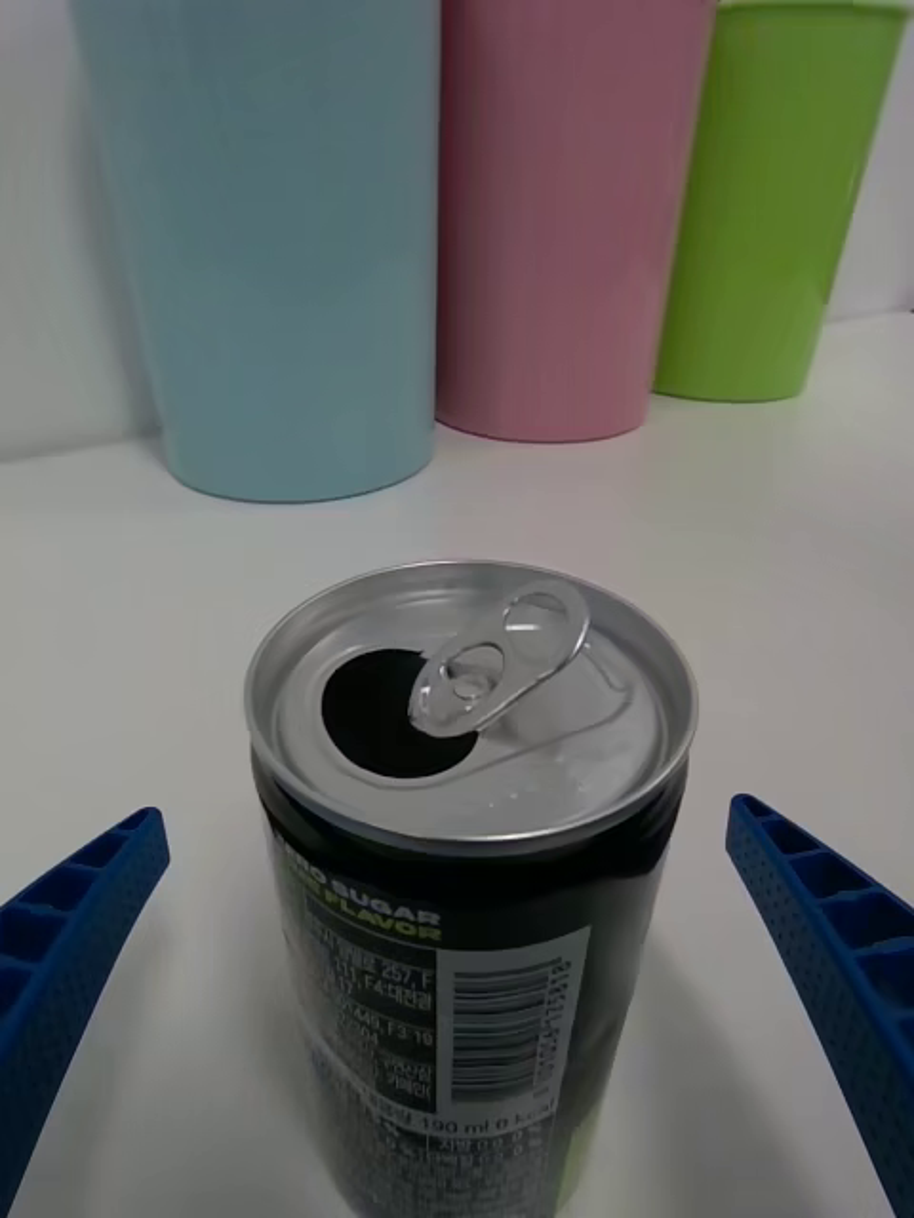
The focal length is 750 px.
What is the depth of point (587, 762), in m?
0.08
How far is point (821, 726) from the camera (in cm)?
23.7
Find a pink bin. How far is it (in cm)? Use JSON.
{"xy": [562, 162], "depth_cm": 37.4}
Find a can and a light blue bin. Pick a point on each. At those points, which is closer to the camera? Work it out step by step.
Can: at (467, 830), depth ~ 7.1 cm
Light blue bin: at (275, 210), depth ~ 30.9 cm
Compare the depths: 7.1 < 30.9
Closer to the camera: can
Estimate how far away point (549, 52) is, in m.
0.35
